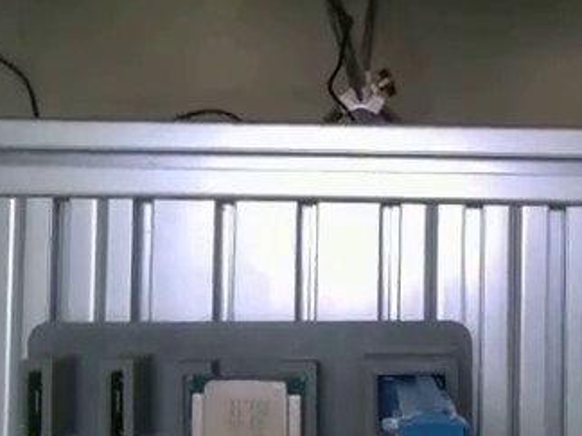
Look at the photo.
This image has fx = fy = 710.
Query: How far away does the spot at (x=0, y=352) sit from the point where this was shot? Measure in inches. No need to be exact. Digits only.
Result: 14
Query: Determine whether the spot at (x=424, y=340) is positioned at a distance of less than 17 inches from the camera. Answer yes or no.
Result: yes
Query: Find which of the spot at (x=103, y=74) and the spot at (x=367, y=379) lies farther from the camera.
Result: spot at (x=103, y=74)
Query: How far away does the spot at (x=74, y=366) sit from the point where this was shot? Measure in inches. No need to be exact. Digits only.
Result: 13
